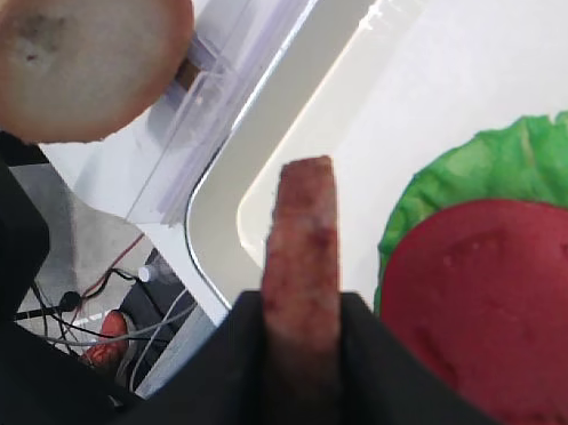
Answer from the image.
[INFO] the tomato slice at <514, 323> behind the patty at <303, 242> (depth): 6.1 cm
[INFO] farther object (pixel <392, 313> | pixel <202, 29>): Pixel <202, 29>
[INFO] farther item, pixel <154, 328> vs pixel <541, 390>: Pixel <154, 328>
